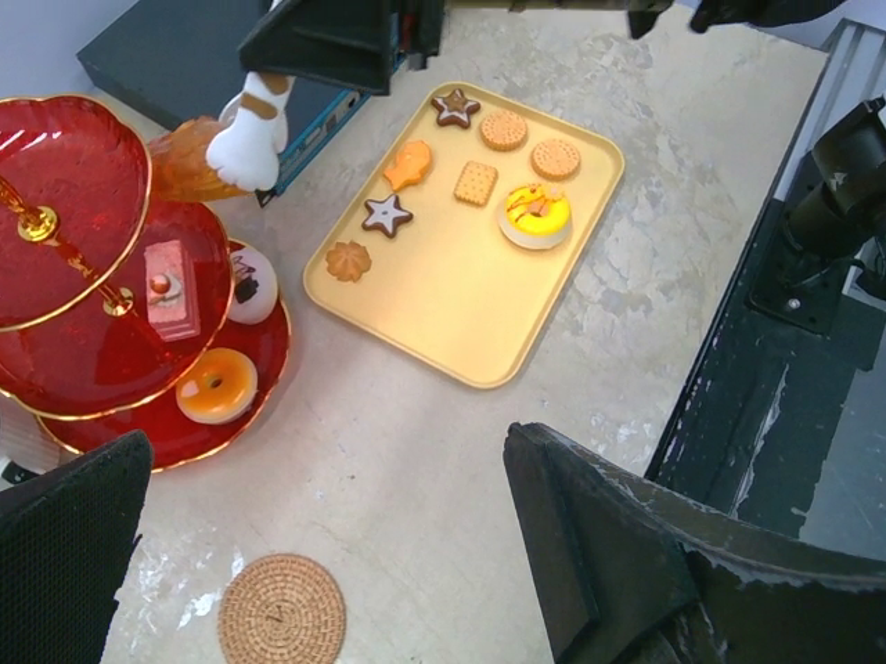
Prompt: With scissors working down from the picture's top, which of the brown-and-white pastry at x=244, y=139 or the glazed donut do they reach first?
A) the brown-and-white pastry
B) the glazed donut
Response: A)

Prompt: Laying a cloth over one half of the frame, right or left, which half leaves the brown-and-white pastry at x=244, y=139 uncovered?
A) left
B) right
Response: B)

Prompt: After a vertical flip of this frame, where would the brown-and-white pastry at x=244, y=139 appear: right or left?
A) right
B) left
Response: B)

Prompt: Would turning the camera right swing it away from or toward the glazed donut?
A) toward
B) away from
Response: B)

